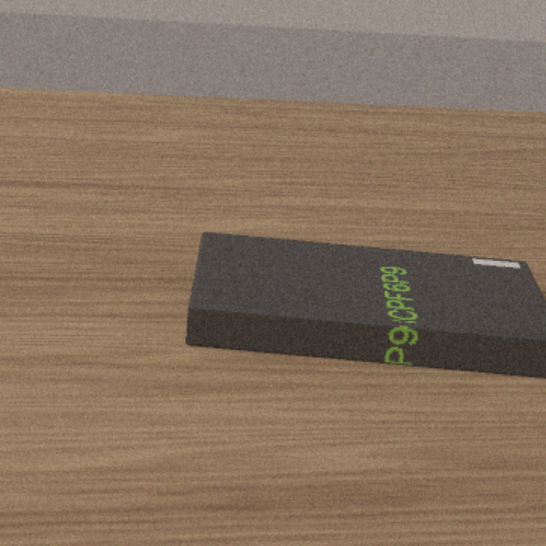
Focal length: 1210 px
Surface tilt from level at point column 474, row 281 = 0°
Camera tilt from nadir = 67°
